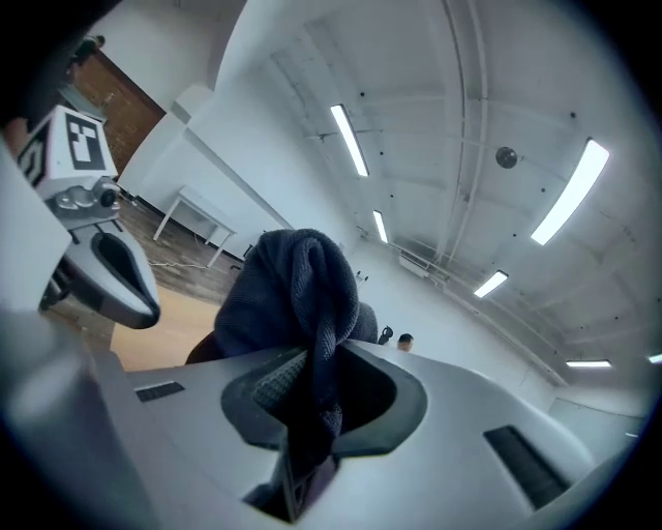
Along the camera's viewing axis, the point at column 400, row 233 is 4.13 meters out.
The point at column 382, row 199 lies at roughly 3.47 meters from the camera.
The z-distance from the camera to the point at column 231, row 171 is 2.42 meters.
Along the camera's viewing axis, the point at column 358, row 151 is 2.06 meters out.
